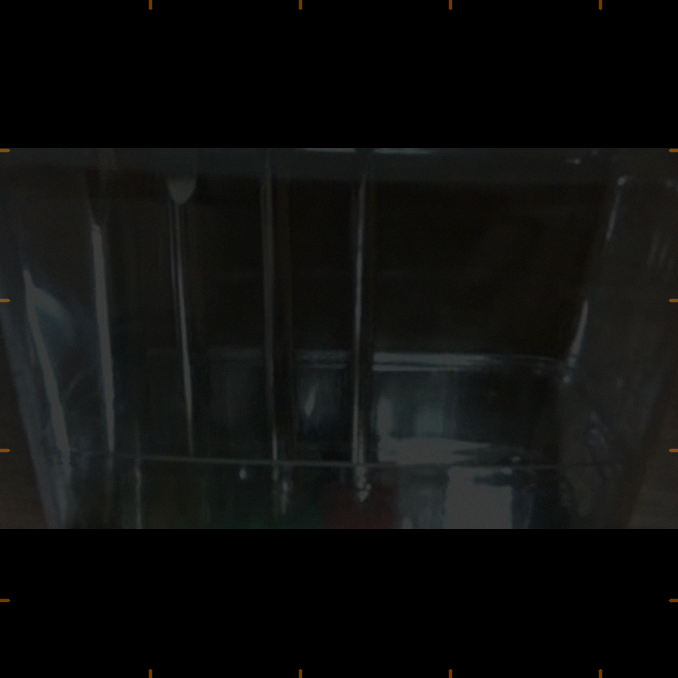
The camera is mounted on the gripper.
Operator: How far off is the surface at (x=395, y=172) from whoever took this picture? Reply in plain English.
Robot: 7.3 cm, roughly.
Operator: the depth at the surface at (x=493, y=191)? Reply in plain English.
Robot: 7.5 cm, roughly.
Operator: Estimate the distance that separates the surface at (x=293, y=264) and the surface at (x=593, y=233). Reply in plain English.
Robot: Around 3.9 cm.
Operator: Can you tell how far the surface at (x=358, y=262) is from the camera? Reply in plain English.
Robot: Roughly 7.6 cm.
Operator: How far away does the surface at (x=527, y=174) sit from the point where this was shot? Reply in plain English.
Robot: Looks like 7.5 cm.
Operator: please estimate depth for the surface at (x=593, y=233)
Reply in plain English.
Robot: Around 7.9 cm.
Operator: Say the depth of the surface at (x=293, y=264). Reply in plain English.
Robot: The depth is 7.6 cm.
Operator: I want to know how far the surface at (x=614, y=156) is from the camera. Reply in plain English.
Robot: The depth is 7.5 cm.
